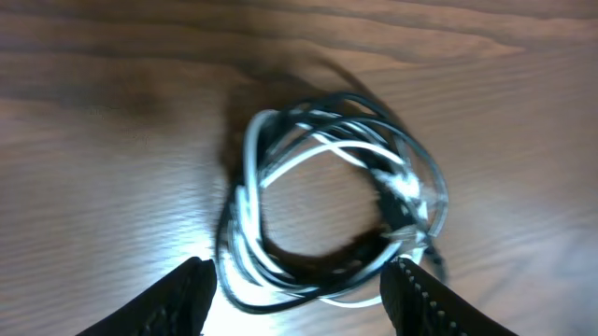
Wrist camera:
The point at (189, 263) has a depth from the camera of 8.7 centimeters.
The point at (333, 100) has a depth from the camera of 17.0 centimeters.
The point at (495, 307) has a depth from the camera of 27.2 centimeters.
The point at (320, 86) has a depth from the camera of 17.0 centimeters.
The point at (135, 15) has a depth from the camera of 13.2 centimeters.
